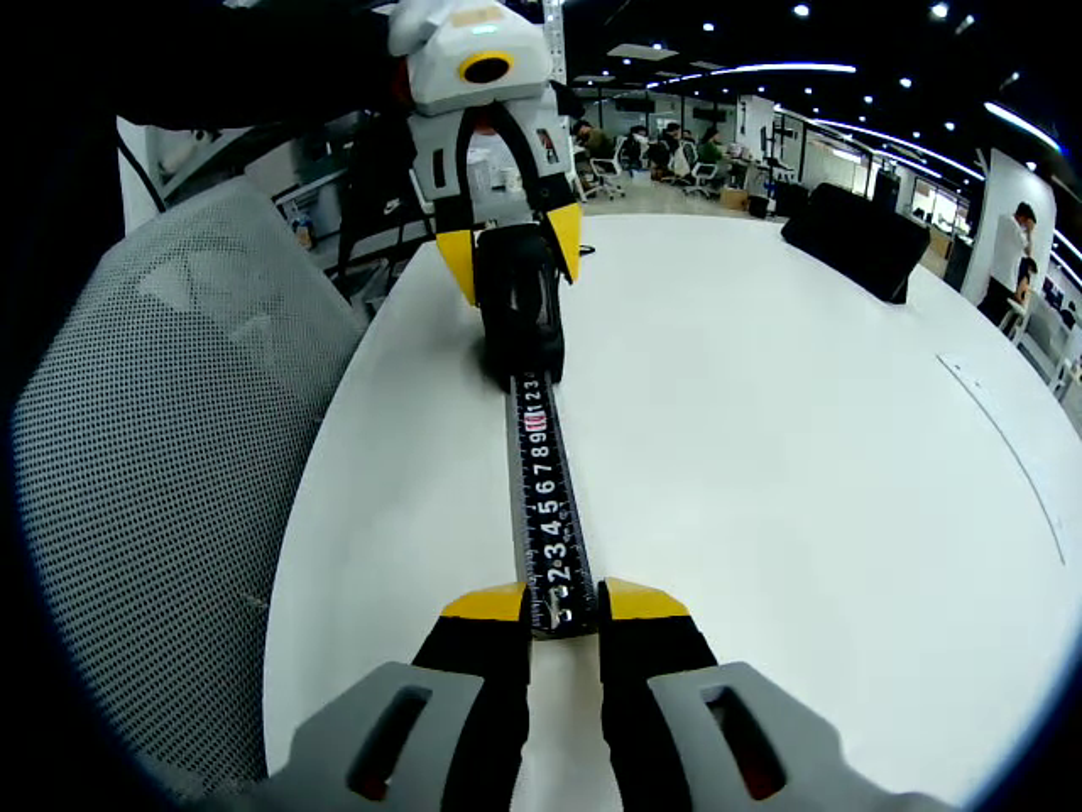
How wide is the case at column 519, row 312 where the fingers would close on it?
about 4.5 centimetres

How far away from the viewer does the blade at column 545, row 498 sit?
about 14.2 centimetres

